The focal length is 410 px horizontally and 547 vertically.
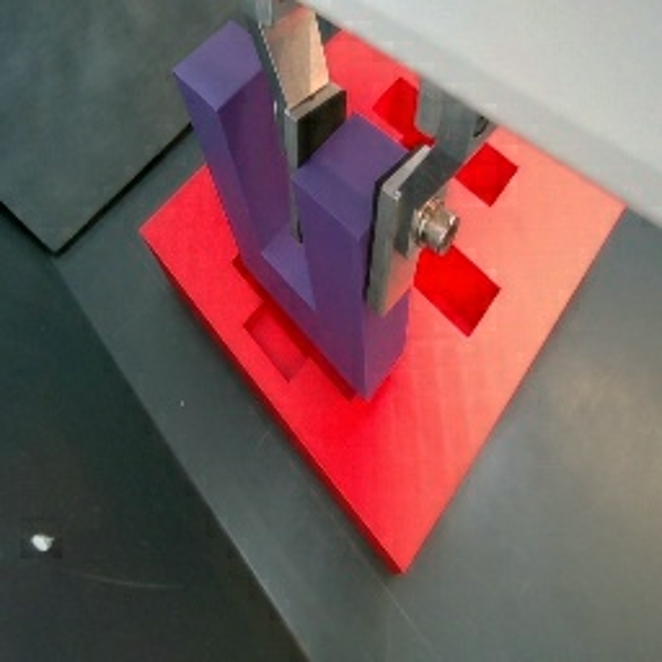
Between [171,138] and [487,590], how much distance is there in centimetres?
36.6

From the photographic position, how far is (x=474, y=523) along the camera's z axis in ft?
0.82

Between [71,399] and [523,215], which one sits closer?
[71,399]

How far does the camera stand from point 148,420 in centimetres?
28.2

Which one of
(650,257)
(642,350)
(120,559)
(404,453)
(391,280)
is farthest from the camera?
(650,257)

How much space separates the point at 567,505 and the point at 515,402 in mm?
55

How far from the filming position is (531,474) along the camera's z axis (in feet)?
0.84

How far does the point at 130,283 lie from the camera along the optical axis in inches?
12.84

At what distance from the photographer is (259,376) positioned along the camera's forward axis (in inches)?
9.20

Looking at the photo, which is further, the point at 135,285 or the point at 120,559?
the point at 135,285

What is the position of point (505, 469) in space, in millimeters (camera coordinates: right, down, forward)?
(117, 65, 259)

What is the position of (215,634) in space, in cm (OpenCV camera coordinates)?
(-5.1, 10.8, 19.2)

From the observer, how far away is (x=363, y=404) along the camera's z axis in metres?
0.22

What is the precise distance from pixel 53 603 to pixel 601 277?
35.6 centimetres

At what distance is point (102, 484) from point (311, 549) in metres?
0.12

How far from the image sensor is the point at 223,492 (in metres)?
0.27

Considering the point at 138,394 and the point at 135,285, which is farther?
the point at 135,285

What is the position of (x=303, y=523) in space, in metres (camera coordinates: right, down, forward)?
(-0.012, 0.090, 0.256)

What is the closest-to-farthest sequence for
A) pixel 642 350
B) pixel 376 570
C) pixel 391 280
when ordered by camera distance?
pixel 391 280 → pixel 376 570 → pixel 642 350

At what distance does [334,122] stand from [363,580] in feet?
0.65

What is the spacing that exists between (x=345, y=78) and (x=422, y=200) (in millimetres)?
231

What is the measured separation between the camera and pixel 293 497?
0.858 feet

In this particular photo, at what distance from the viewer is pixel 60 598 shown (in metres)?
0.14
